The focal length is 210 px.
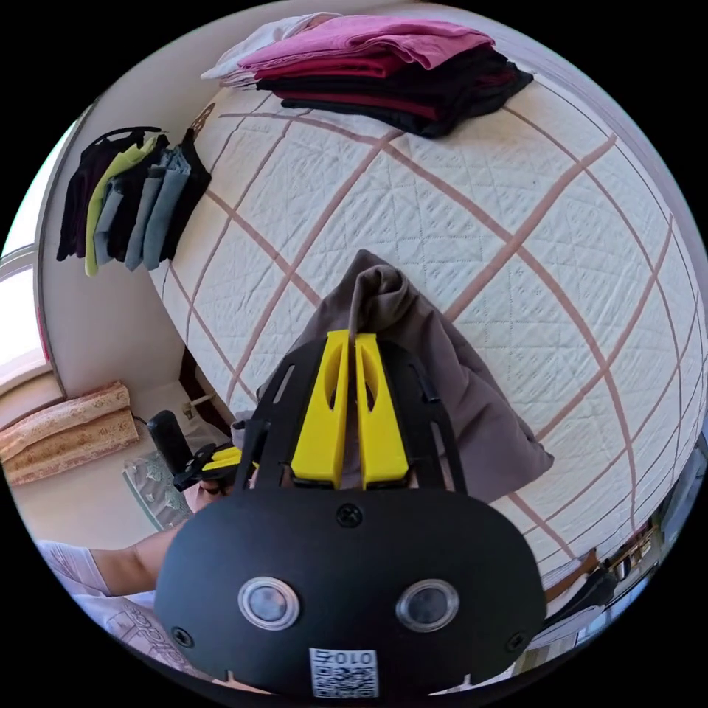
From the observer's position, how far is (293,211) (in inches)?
8.95

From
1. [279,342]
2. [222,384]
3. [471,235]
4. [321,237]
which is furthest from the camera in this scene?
[222,384]

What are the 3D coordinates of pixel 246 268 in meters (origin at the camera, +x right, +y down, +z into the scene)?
(-0.168, -0.142, 0.275)

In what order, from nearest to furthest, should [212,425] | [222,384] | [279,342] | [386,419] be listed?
[386,419], [279,342], [222,384], [212,425]

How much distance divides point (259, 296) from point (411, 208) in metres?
0.23

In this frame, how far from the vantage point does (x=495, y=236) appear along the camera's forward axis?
0.520 ft

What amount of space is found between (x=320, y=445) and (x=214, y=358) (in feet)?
1.28

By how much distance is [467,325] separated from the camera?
0.19 metres

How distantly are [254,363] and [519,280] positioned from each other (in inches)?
14.64

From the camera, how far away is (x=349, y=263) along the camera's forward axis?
0.22 m

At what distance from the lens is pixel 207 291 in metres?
0.32

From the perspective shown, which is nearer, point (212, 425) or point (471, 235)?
point (471, 235)

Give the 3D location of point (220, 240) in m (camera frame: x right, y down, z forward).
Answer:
(-0.241, -0.215, 0.286)

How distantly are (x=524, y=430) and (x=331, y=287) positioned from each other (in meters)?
0.28

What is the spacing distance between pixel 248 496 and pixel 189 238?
542 mm

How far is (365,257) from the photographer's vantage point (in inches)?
7.95

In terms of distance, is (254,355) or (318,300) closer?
(318,300)

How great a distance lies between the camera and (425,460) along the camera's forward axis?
6.2 centimetres

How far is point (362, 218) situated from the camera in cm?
20.1

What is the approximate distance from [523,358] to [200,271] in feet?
1.78

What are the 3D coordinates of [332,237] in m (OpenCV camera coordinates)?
(-0.026, -0.146, 0.218)

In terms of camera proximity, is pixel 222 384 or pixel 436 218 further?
pixel 222 384

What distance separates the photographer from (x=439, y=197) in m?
0.17
